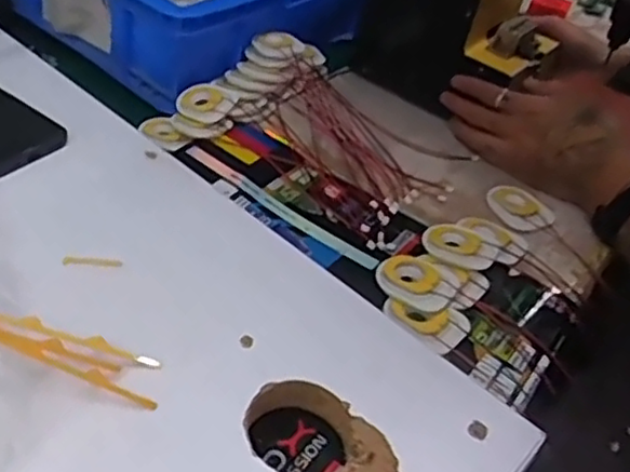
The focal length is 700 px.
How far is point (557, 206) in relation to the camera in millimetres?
650

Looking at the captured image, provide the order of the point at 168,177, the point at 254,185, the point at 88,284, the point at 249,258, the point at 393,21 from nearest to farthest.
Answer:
1. the point at 88,284
2. the point at 249,258
3. the point at 168,177
4. the point at 254,185
5. the point at 393,21

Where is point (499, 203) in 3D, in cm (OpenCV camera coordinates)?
(16.6, -3.1, 64.9)

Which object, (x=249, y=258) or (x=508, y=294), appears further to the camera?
(x=508, y=294)

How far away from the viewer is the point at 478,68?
69.4 cm

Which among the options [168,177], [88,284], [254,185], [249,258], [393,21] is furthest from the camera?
[393,21]

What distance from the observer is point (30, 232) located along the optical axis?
47.3 centimetres

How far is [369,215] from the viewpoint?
614 mm

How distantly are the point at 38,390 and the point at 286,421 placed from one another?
0.15 meters

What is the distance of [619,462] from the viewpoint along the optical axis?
608 millimetres

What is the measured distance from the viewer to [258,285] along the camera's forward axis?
485mm

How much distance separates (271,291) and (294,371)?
66mm

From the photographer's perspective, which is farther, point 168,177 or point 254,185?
point 254,185

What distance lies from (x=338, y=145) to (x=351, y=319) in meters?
0.24

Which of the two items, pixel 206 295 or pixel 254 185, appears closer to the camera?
pixel 206 295

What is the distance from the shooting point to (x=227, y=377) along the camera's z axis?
42.6cm

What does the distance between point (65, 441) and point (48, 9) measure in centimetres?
56.3

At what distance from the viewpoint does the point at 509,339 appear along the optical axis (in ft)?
1.70

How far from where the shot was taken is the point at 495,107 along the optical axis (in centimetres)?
66.7

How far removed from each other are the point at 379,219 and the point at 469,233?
7.4 cm

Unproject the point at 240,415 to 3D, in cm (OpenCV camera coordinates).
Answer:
(-4.3, 10.1, 40.8)

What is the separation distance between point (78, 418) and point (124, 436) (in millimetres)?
26

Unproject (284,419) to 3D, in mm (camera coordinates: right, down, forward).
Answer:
(-19, 111, 443)
